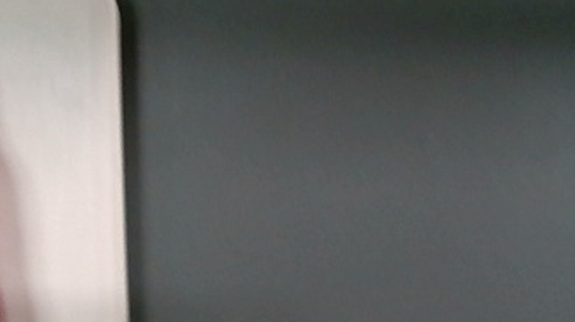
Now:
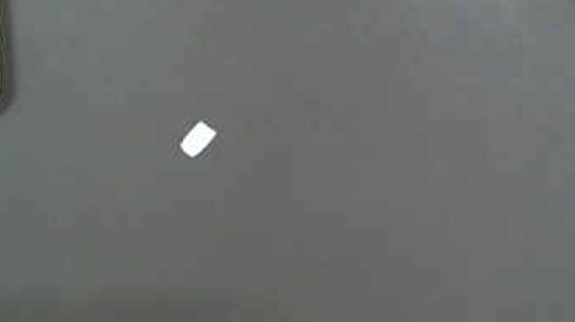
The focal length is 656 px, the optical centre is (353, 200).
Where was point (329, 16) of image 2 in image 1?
[546, 236]
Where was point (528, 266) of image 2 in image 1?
out of view
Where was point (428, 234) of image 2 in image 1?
out of view
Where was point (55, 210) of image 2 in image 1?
out of view
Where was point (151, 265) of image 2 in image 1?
out of view
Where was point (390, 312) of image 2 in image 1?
out of view
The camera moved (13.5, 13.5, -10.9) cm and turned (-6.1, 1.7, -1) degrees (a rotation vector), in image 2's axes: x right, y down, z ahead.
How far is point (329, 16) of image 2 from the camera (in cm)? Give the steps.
Same point in image 1: (546, 236)
Lens distortion: small
Corrected for the turn = (546, 236) rotated by (6.1, -1.7, 1) degrees = (525, 169)
Parallax in x = 525 - 329 = 196 px
Pixels from centre = 525 - 353 = 172 px
Depth = (focal length * move right - pixels from centre * move ahead) / parallax = (656 * 13.5 - 172 * (-10.9)) / 196 = (8856 - (-1874.8)) / 196 = 10730.8 / 196 = 54.7 cm
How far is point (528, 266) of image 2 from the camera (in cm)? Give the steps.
Same point in image 1: out of view, so can't triangulate
Depth by eye ~ 57.4 cm
